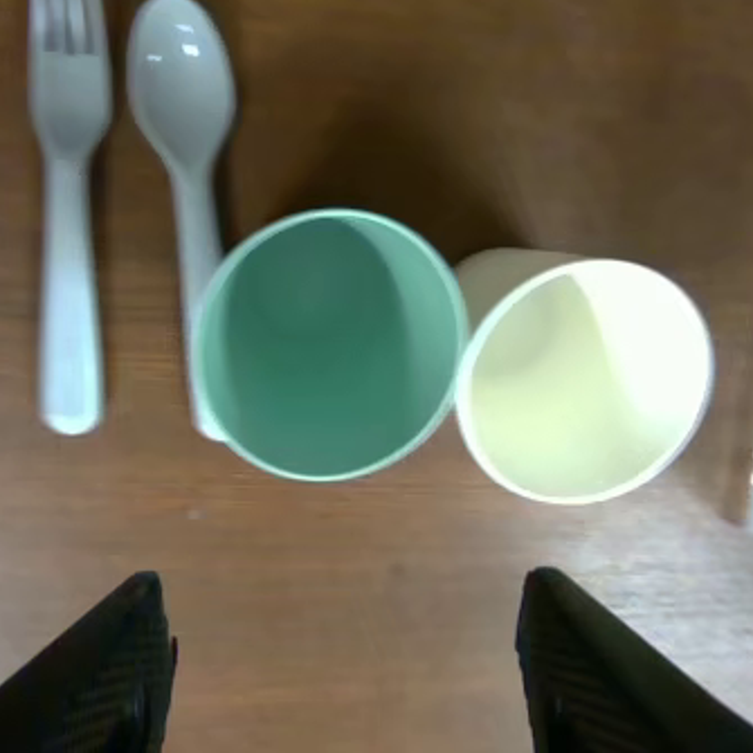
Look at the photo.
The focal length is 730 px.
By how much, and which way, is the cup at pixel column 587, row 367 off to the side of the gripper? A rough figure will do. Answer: right by 8 cm
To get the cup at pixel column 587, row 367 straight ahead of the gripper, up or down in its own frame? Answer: down
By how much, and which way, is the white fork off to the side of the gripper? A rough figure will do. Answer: left by 10 cm
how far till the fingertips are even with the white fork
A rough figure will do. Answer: 19 cm
